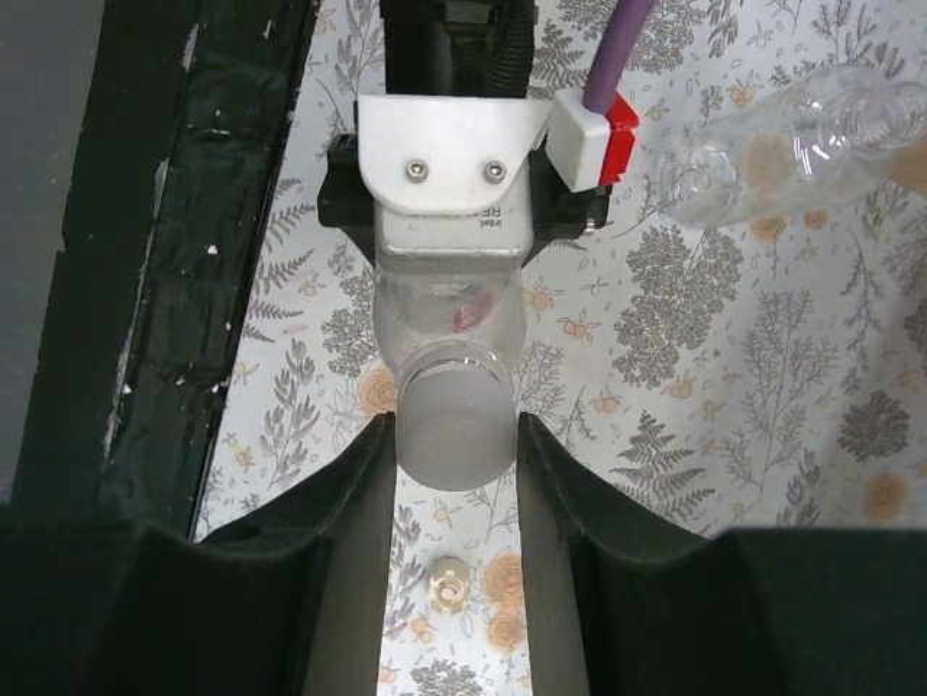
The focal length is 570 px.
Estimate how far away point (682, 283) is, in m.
0.421
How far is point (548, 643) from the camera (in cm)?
9.4
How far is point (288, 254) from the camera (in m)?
0.387
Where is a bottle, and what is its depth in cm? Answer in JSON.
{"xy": [819, 144], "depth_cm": 27.0}
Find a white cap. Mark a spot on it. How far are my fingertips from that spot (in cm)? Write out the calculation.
Where the fingertips would meet: at (458, 427), depth ≈ 14.9 cm
White cap: at (455, 409), depth ≈ 14.2 cm
Forward = object depth - fingertip depth = 14.2 - 14.9 = -0.7 cm
Right of the fingertips ≈ -0.1 cm
Down from the fingertips ≈ -0.5 cm
Distance = √(forward² + right² + down²) = √((-0.7)² + (-0.1)² + (-0.5)²) = 0.9 cm
